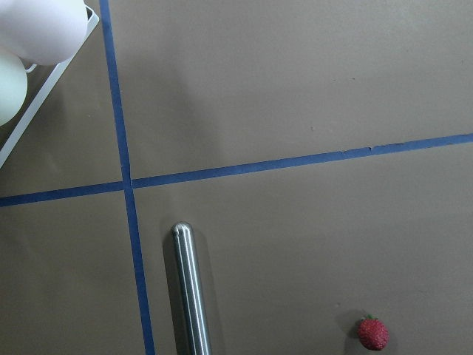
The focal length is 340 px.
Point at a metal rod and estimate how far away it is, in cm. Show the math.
Location: (182, 233)
Edges: (181, 290), (200, 287)
Apparent size = √((200 − 181)² + (290 − 287)²) = 19 px
True size ≈ 1.9 cm
Distance from the camera = focal length × true size / apparent size = 340 × 1.9 / 19 = 34.0 cm
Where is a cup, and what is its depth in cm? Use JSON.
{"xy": [43, 31], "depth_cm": 25.4}
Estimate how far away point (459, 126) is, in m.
0.377
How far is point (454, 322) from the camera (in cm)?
37.0
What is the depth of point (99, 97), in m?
0.369
